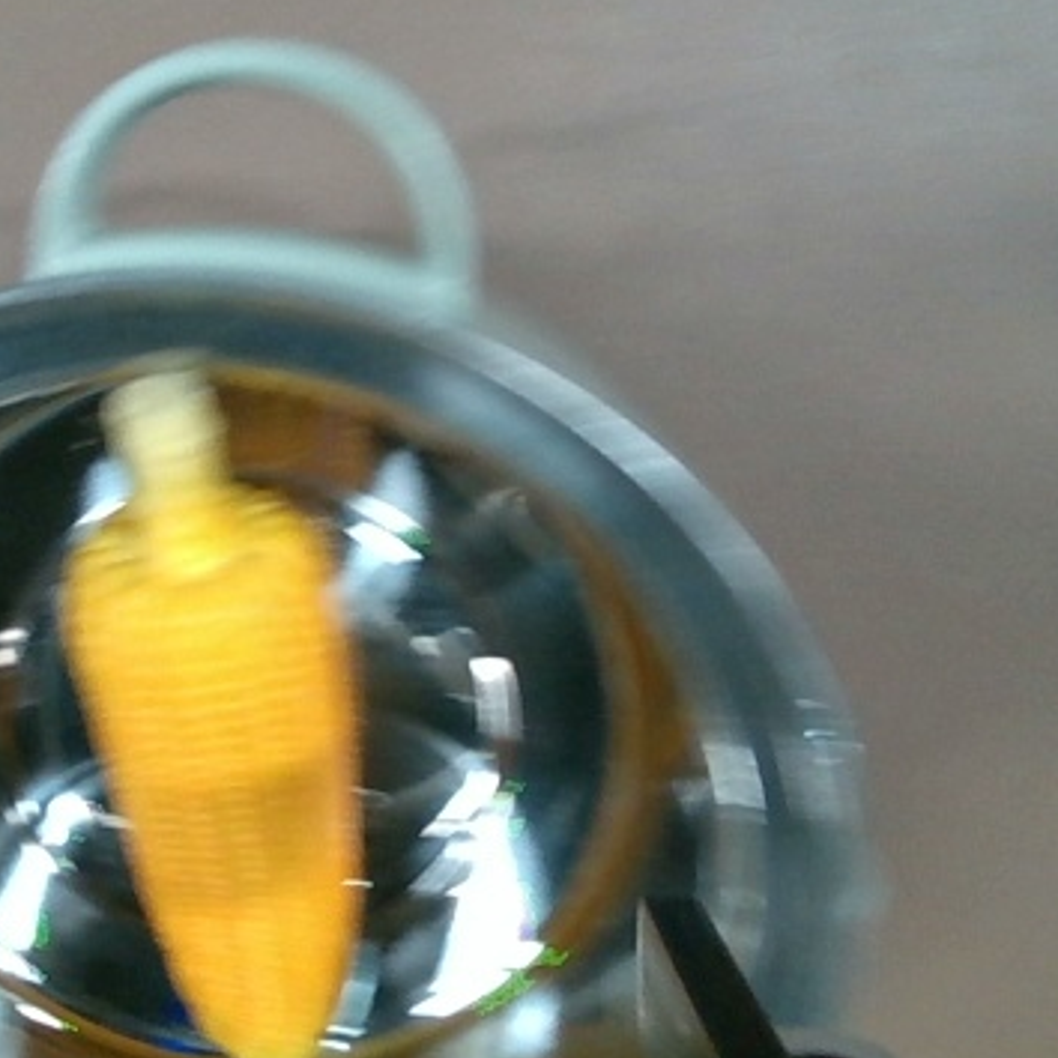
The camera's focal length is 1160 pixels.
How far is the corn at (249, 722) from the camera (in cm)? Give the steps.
Real span ≈ 5.4 cm
Edge pixels: (102, 752), (355, 702)
Span in pixels = sqrt((355 - 102)^2 + (752 - 702)^2) = 258 px
Depth = focal length * real span / span in pixels = 1160 * 5.4 / 258 = 24.3 cm
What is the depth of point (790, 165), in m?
0.303
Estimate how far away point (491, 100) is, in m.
0.301
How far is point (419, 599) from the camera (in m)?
0.308
